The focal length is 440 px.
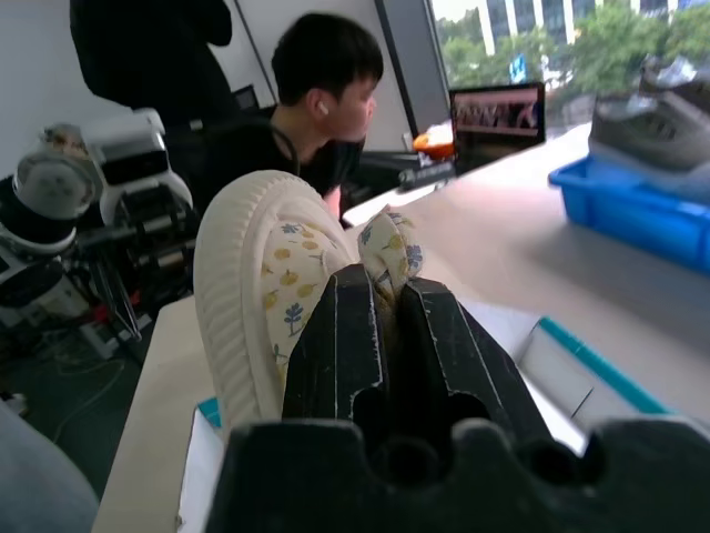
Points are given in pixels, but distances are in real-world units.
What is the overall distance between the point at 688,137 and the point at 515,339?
0.216 m

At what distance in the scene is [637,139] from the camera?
36.8 cm

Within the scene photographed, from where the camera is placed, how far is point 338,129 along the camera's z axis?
2.949 feet

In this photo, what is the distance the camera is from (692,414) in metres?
0.234

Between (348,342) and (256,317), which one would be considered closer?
(348,342)

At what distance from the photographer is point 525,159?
2.421 ft

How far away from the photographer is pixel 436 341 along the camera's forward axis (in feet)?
0.225

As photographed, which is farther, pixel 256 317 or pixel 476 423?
pixel 256 317

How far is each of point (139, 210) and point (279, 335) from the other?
0.858ft

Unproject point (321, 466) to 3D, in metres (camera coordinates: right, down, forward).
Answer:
(-0.003, 0.025, 0.054)

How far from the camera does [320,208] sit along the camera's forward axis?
15.1 cm

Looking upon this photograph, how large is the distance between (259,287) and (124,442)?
38.0 centimetres

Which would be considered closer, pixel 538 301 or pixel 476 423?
pixel 476 423

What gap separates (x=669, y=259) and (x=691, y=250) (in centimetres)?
3.0

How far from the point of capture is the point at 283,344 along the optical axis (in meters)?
0.097

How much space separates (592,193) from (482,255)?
12.5 centimetres

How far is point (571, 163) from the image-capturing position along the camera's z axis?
459 millimetres

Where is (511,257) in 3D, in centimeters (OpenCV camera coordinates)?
(17.1, -0.9, 46.2)

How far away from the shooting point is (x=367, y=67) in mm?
857

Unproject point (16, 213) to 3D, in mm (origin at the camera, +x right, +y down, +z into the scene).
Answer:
(-277, -43, 359)

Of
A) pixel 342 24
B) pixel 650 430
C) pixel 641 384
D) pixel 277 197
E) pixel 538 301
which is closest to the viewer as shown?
pixel 650 430

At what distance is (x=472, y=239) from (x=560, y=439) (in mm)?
311

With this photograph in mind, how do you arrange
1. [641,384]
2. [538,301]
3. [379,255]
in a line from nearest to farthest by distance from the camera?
[379,255] < [641,384] < [538,301]
